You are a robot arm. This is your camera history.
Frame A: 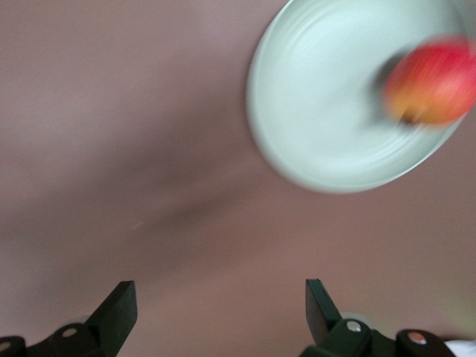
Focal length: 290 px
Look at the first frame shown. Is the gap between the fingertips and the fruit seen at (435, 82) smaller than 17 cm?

no

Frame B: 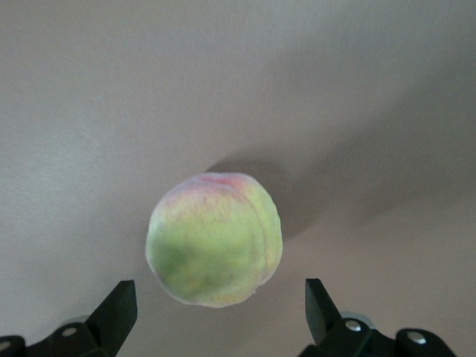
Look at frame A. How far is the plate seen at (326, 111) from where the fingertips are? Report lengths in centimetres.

It measures 22.6 cm.

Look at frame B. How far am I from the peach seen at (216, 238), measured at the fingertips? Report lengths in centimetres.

4.1 cm.

